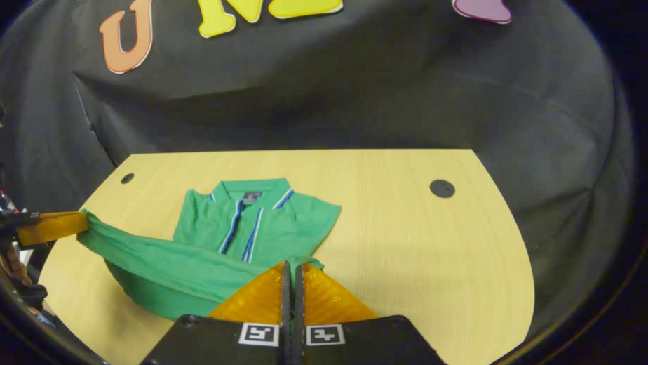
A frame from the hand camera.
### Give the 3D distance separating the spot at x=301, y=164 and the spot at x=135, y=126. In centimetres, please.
67.7 cm.

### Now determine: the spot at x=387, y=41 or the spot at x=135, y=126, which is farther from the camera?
The spot at x=135, y=126.

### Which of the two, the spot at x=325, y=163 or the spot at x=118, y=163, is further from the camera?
The spot at x=118, y=163.

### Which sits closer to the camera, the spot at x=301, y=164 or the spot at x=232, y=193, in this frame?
The spot at x=232, y=193.

